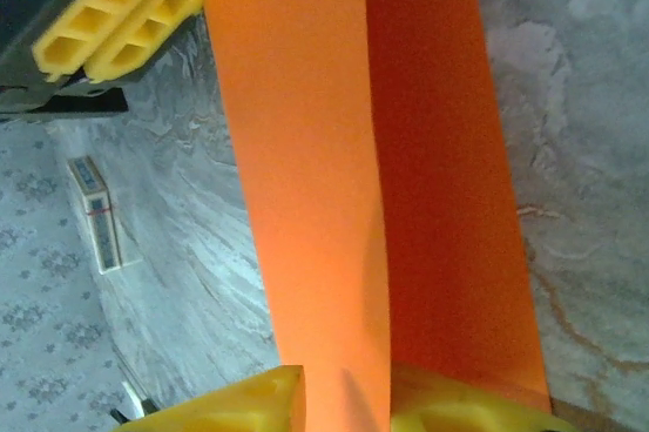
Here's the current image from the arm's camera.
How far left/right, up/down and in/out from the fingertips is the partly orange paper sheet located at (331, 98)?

Left by 0.1 in, then up by 2.0 in, then forward by 1.5 in.

